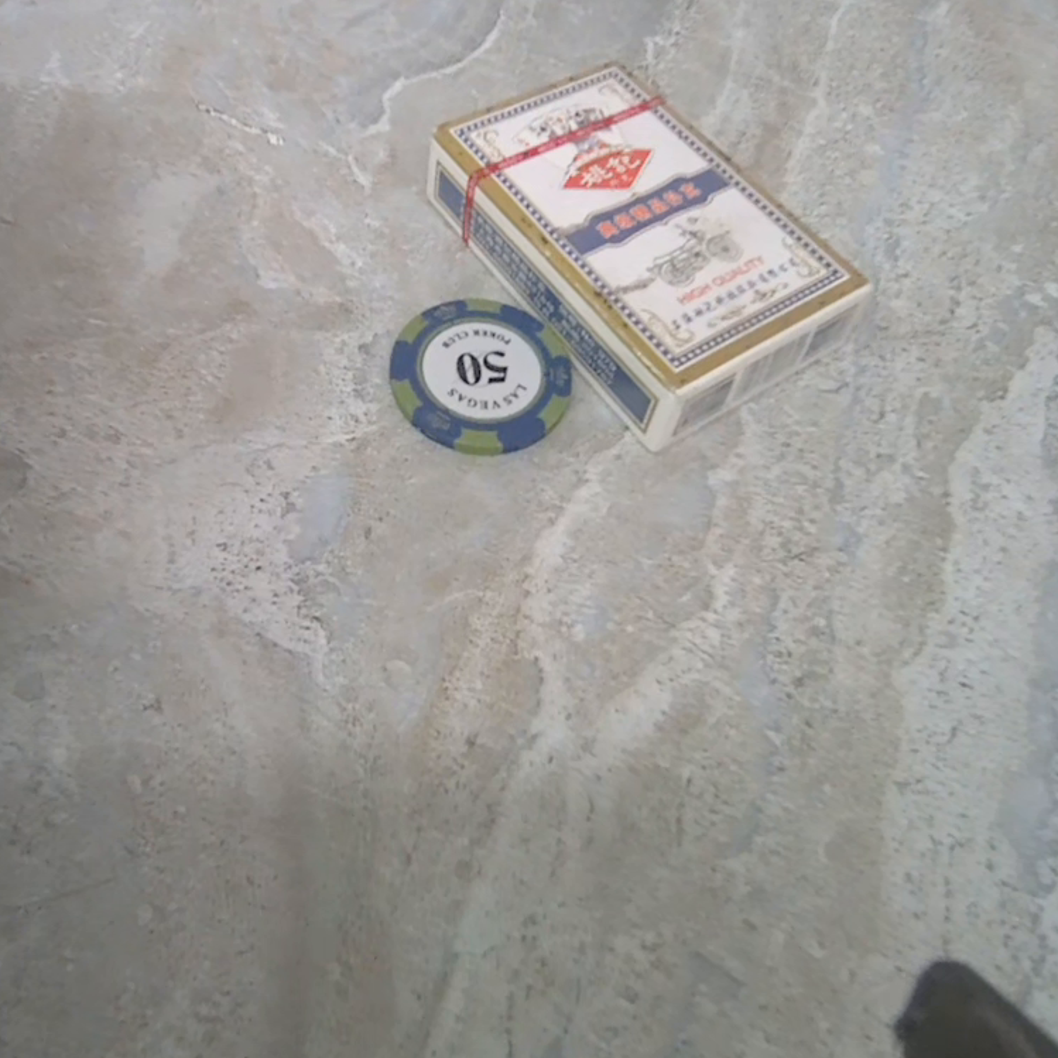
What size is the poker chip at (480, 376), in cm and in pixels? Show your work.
Physical size ≈ 4.0 cm
Edge pixels: (389, 367), (571, 385)
Size in the image = √((571 − 389)² + (385 − 367)²) = 183 px
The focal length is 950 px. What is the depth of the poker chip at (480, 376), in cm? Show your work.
Distance from the camera = focal length × physical size ÷ size in the image = 950 × 4.0 ÷ 183 = 20.8 cm
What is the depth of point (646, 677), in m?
0.17
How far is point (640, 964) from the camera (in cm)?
14.7
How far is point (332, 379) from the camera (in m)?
0.21
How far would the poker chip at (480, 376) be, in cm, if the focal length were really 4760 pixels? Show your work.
Distance from the camera = focal length × physical size ÷ size in the image = 4760 × 4.0 ÷ 183 = 104.0 cm
